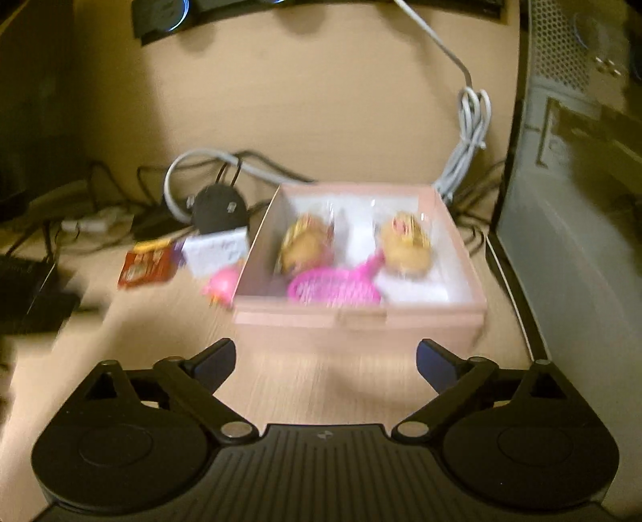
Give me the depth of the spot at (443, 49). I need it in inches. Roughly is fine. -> 9 inches
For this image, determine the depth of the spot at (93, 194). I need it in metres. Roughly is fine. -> 0.47 metres
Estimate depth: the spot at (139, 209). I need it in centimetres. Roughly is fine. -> 47 centimetres
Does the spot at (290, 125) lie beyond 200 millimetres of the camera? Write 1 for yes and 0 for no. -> 1
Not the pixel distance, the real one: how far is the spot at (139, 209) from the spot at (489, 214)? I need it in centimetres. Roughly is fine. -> 58 centimetres
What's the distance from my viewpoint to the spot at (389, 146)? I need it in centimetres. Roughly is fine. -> 36 centimetres
